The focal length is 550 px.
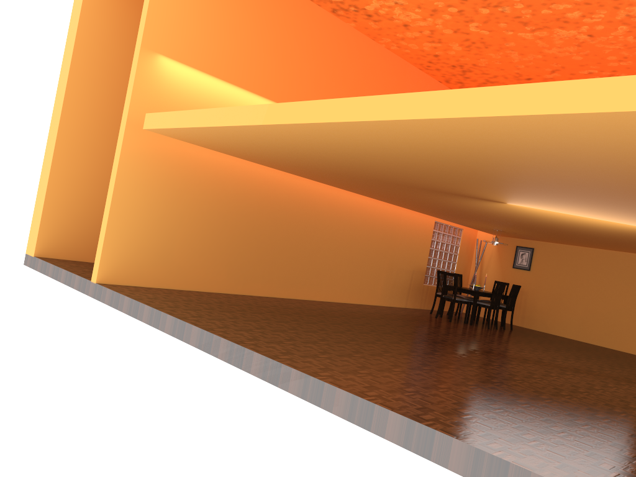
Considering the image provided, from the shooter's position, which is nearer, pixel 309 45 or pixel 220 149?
pixel 220 149

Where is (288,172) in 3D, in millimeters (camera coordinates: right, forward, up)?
(-387, 7232, 860)

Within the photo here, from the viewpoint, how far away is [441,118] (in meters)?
3.21

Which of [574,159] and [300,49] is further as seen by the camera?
[300,49]

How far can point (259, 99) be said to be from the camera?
7.29 metres

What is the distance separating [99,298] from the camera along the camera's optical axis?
19.5ft

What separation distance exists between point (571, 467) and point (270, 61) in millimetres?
6081

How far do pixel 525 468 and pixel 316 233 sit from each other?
5943mm

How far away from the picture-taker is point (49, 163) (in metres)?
7.53

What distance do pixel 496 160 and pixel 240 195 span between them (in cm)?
396

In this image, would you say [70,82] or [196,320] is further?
[70,82]

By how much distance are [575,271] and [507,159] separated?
7222 mm

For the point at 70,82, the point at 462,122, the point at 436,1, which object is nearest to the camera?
the point at 462,122

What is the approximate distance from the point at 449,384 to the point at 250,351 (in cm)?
153

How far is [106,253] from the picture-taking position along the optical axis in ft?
20.0

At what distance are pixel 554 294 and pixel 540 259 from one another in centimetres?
72

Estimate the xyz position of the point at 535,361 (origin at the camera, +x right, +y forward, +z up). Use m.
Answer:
(2.47, 6.27, -1.40)

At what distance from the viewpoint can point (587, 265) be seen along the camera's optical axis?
398 inches

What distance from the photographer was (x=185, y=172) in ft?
21.8

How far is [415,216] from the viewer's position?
10084 millimetres

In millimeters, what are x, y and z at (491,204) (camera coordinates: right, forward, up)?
(2089, 6628, 407)

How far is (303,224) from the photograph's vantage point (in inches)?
320

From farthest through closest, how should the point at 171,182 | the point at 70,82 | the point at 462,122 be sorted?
the point at 70,82 > the point at 171,182 > the point at 462,122
